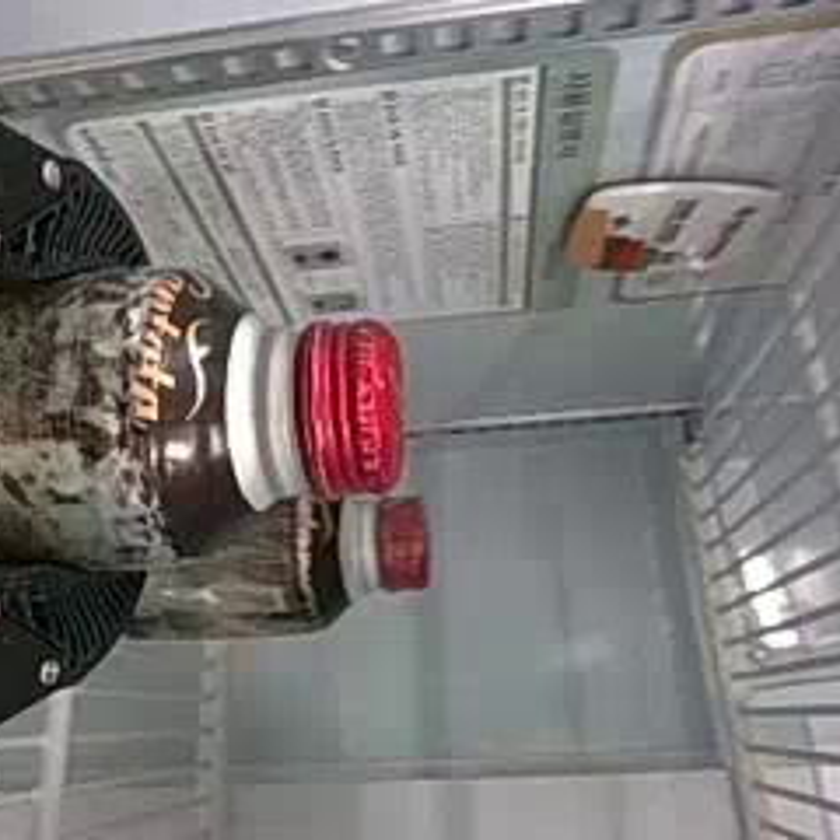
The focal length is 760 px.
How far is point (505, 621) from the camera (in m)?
0.44
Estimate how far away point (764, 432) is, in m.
0.34
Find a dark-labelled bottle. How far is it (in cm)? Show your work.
Pixel: (64, 425)
Edges: (80, 278), (80, 565)
Size in pixels = 565 − 278 = 287 px
Real size ≈ 5.4 cm
Distance = focal length × real size / size in pixels = 760 × 5.4 / 287 = 14.3 cm
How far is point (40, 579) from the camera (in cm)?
13.3
